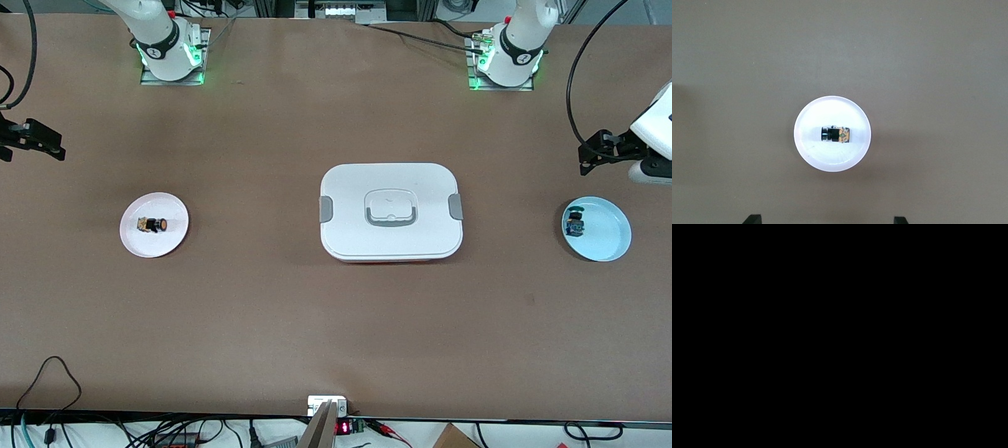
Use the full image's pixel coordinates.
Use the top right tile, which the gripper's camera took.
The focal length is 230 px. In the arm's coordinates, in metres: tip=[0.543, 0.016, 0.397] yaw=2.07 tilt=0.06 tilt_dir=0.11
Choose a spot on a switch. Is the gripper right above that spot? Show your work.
Switch: at (835, 135)
Spot straight below the gripper: (841, 138)
Gap right in the picture ≈ -0.014 m
Gap up in the picture ≈ 0.009 m
Picture right, in the arm's axes = (cos(yaw), sin(yaw)) = (cos(2.07), sin(2.07)) = (-0.479, 0.878)
Picture up, in the arm's axes = (-sin(yaw), cos(yaw)) = (-0.878, -0.479)
Move = gap right × picture right + gap up × picture up = -0.014 × (-0.479, 0.878) + 0.009 × (-0.878, -0.479) = (-0.001, -0.017) m
New position = tip + move = (0.543, 0.016) + (-0.001, -0.017) = (0.542, -0.001) m
Length of the move = √((-0.001)² + (-0.017)²) = 0.017 m
Lined up (within 0.02 m)? 0.017 < 0.02, so yes
